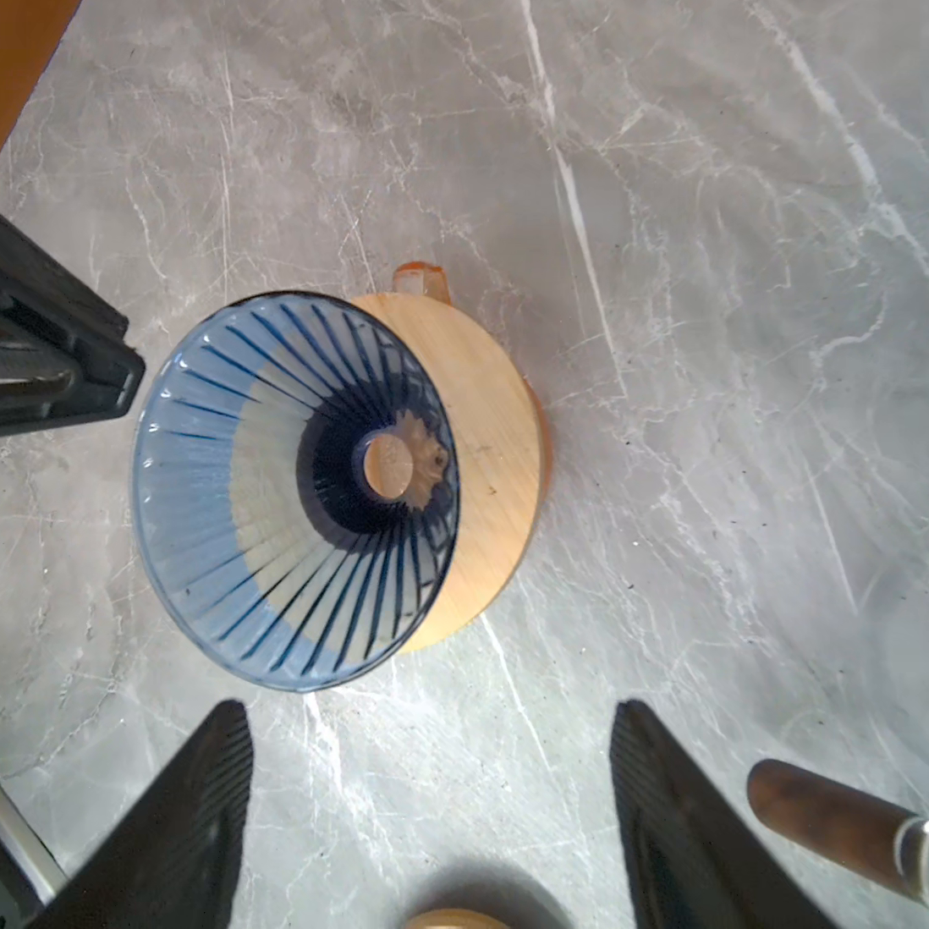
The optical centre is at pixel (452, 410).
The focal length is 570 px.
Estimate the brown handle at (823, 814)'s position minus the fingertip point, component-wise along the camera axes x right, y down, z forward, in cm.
(12.2, 7.0, 8.4)
